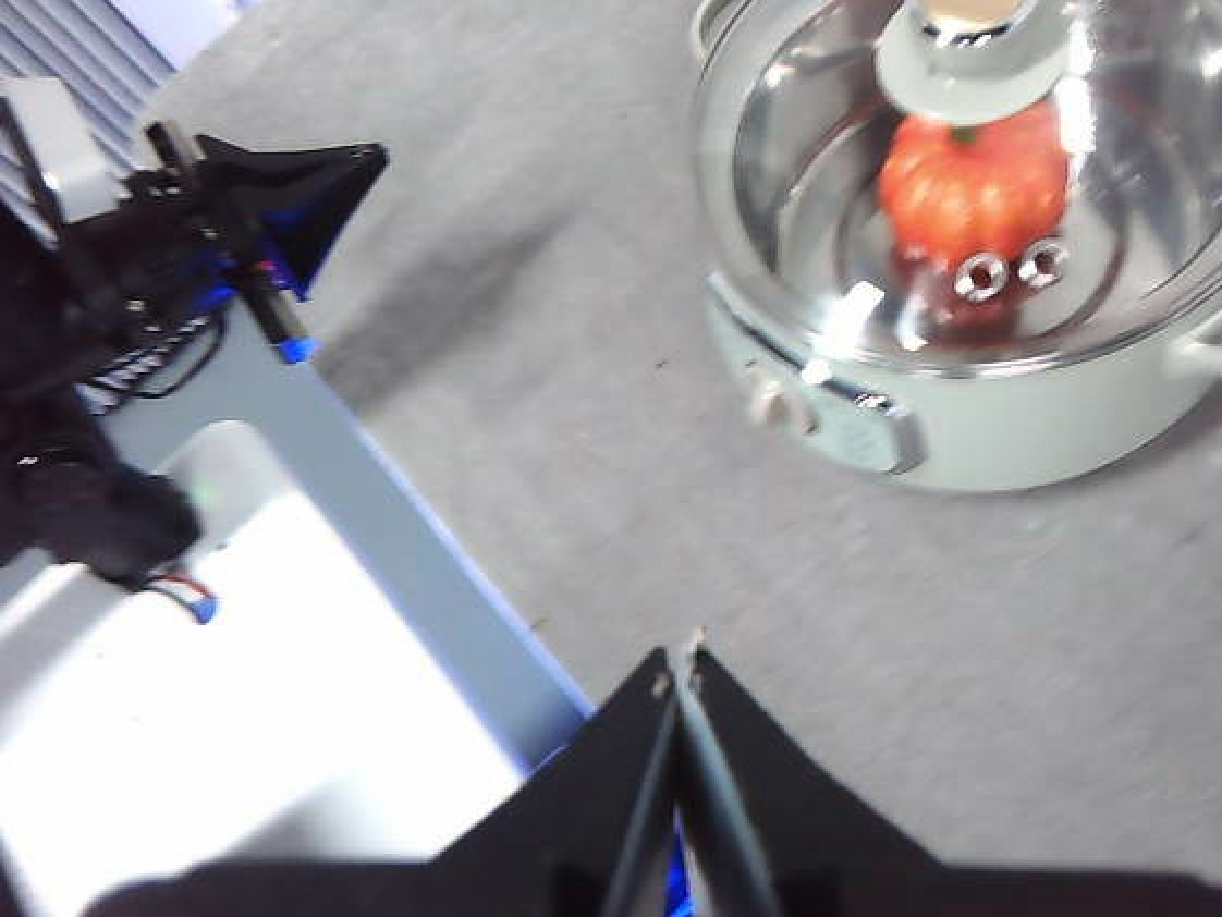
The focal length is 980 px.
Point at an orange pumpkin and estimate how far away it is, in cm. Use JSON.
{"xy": [963, 190], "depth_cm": 41.7}
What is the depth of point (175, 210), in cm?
44.4
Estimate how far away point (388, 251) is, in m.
0.638
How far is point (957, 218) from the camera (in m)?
0.423
